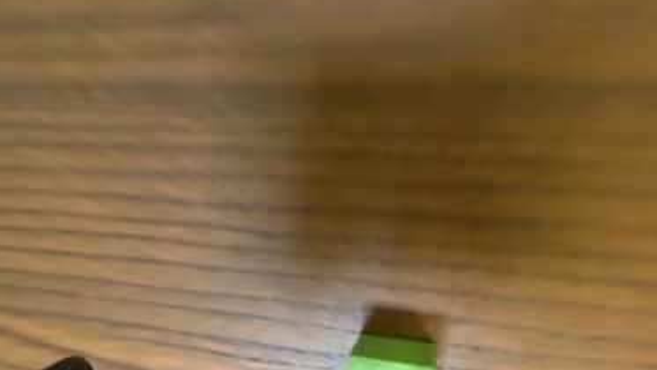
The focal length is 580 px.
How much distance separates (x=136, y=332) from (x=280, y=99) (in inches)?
3.82

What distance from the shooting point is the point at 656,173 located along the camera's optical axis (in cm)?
17.9

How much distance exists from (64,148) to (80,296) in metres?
0.053

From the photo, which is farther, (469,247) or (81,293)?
(81,293)

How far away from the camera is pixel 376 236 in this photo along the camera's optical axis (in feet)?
0.639

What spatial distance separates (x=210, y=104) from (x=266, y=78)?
0.022 meters

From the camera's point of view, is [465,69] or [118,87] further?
[118,87]

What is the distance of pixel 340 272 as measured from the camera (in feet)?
0.646

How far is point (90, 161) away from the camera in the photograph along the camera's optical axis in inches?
8.38

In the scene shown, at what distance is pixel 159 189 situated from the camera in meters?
0.208

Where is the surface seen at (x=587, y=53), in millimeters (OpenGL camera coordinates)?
(85, 43, -184)

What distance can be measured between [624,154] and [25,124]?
8.19 inches

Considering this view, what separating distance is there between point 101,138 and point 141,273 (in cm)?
5.0

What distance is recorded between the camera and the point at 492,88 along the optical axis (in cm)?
18.9

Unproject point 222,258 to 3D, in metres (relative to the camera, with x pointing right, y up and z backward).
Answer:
(-0.036, -0.026, -0.204)

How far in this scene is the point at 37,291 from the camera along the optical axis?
21.5 centimetres

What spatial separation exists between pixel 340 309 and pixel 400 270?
25mm

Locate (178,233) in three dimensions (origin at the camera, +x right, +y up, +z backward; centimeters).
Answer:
(-5.2, -1.7, -20.7)

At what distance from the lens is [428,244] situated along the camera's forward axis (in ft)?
0.629

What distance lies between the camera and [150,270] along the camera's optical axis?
0.208m
